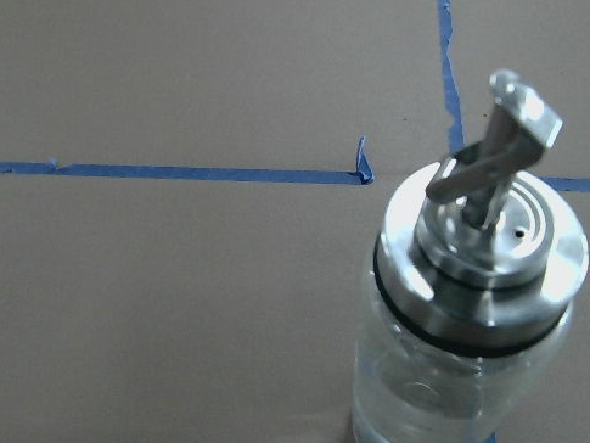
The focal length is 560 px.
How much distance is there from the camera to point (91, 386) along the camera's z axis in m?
0.29

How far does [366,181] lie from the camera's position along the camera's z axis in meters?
0.36

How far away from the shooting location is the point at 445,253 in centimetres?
13.4

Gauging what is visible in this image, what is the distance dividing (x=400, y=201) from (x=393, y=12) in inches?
13.58

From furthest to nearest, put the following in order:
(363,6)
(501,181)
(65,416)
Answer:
(363,6), (65,416), (501,181)

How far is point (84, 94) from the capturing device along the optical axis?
416mm

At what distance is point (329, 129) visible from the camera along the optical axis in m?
0.39

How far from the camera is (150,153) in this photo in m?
0.38

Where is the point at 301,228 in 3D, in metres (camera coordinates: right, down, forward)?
(0.004, 0.004, 0.342)

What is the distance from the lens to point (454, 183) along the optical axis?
126 millimetres

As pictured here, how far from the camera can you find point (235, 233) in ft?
1.12

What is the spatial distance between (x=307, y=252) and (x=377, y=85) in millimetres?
147

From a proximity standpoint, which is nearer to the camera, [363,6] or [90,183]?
[90,183]

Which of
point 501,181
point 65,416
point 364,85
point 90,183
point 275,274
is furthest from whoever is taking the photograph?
point 364,85

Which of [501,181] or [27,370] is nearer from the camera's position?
[501,181]

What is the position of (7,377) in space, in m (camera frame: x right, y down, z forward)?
(-0.151, 0.082, 0.300)

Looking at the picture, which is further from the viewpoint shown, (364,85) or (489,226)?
(364,85)

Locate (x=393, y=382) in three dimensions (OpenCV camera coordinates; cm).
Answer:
(3.0, 5.0, 17.4)

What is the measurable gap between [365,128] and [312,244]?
9.9 cm

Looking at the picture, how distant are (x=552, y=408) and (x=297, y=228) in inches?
6.60

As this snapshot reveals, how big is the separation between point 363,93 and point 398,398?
10.58 inches

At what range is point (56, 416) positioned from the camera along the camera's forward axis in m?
0.29

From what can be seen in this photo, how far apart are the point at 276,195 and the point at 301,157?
0.112 feet
